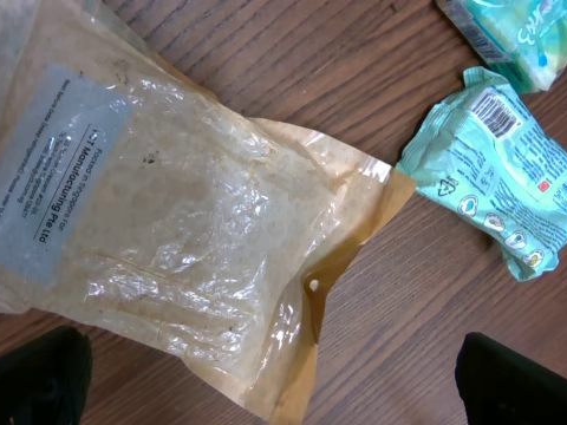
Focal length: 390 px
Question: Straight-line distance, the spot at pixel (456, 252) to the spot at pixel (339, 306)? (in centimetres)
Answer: 8.6

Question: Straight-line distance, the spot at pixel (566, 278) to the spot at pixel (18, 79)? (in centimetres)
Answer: 36.3

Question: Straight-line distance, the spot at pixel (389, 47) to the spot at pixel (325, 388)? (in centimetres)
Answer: 22.0

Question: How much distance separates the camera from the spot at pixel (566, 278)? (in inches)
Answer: 11.6

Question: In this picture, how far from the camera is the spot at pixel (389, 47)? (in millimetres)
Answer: 201

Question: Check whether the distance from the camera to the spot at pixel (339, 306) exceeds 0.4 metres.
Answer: no

